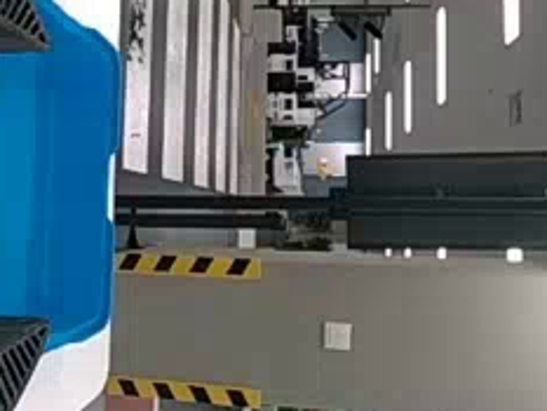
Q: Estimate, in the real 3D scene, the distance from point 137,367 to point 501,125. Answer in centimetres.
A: Best guess: 382.6 cm.
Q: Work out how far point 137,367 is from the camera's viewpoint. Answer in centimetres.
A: About 256.0 cm from the camera.
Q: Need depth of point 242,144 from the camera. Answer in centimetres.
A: Looks like 714.1 cm.
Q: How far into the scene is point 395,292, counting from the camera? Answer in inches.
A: It's about 97.7 in away.
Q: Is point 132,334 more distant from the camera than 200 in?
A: no
